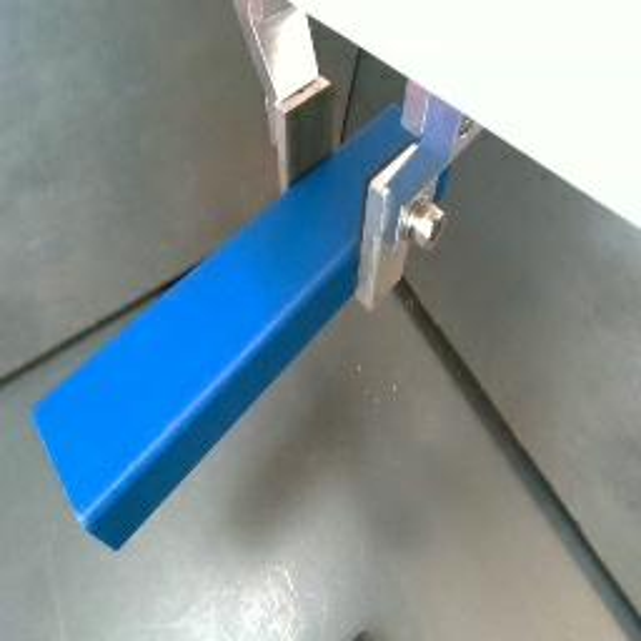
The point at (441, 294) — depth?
around 25.4 cm
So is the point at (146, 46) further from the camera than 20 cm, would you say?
yes
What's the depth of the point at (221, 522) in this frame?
around 22.0 cm
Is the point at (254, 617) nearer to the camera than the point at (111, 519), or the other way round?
the point at (111, 519)
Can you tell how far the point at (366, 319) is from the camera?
around 27.1 cm
